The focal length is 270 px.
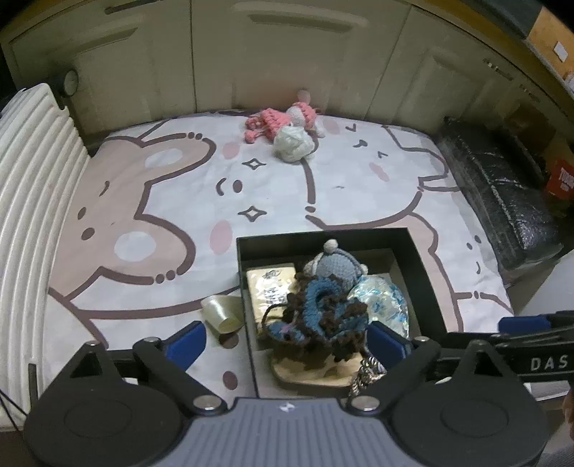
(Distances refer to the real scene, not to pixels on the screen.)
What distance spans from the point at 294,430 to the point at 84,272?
0.357 meters

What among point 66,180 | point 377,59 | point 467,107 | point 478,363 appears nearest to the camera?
point 478,363

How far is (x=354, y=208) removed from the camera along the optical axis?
1.249 ft

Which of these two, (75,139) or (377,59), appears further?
(377,59)

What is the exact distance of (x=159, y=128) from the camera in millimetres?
403

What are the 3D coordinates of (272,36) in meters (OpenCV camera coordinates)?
(-0.021, -0.361, 0.315)

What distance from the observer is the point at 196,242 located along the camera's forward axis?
12.59 inches

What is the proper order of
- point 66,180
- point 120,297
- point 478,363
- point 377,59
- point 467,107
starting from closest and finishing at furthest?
point 478,363 → point 120,297 → point 66,180 → point 377,59 → point 467,107

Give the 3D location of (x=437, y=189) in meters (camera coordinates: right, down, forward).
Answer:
(0.291, -0.141, 0.443)

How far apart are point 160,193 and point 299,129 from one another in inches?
8.96

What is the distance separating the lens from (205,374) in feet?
0.817

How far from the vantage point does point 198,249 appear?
1.036 ft

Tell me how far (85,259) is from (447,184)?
0.646 meters

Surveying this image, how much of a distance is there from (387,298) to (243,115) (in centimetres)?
39.9

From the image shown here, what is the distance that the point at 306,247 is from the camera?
288mm

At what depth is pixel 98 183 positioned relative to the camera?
0.350m

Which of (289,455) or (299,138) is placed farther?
(299,138)

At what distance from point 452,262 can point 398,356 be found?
0.345 meters

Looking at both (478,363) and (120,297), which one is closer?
(478,363)

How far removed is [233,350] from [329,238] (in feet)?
0.510

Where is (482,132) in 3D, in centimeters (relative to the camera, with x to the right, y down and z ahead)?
(47.3, -31.2, 45.6)

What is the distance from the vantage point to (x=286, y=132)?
36.9 centimetres

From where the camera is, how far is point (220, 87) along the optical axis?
39.5 centimetres
